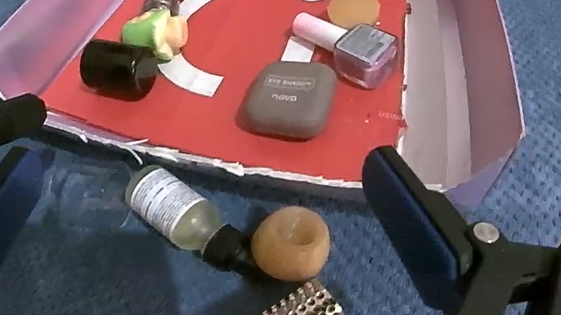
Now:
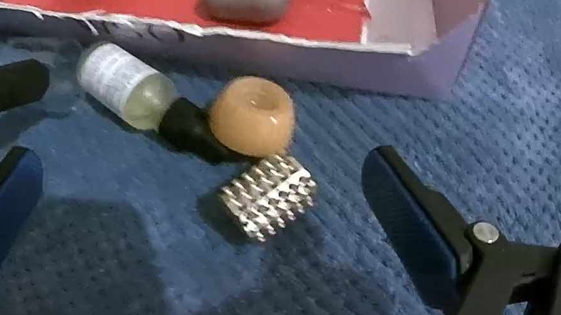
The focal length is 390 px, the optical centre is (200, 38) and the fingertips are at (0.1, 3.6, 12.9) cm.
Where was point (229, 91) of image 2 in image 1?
[270, 222]
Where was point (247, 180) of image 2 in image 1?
[282, 305]
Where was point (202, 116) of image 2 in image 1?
[245, 242]
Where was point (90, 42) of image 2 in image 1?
[138, 167]
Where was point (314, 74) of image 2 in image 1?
[351, 197]
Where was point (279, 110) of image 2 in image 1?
[315, 242]
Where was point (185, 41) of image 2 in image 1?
[228, 174]
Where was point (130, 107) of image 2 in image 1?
[178, 232]
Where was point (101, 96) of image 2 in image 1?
[149, 220]
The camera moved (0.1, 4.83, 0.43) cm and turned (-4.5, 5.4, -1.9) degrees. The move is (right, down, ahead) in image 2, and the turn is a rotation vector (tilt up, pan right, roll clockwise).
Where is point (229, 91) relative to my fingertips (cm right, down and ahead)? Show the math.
Same point in image 1: (270, 222)
Lens distortion: too large to triangulate
Depth by eye ≈ 16.1 cm
Right of the camera = (x − centre x) × depth ÷ focal length = (229 − 200) × 16.1 ÷ 390 = 1.2 cm
Down from the camera = (y − centre y) × depth ÷ focal length = (91 − 38) × 16.1 ÷ 390 = 2.2 cm
Offset = (right, down, depth) − fingertips = (1.2, 2.2, 16.1) − (0.1, 3.6, 12.9) = (1.1, -1.4, 3.2) cm
Between the fingers? no
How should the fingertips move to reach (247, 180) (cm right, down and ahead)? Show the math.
Same point in image 1: (282, 305)
Lens distortion: too large to triangulate
Depth by eye ≈ 13.2 cm
Right of the camera ≈ 1.7 cm
Down from the camera ≈ 5.1 cm
Offset = (right, down, depth) − fingertips = (1.7, 5.1, 13.2) − (0.1, 3.6, 12.9) = (1.6, 1.5, 0.3) cm
Between the fingers? maybe
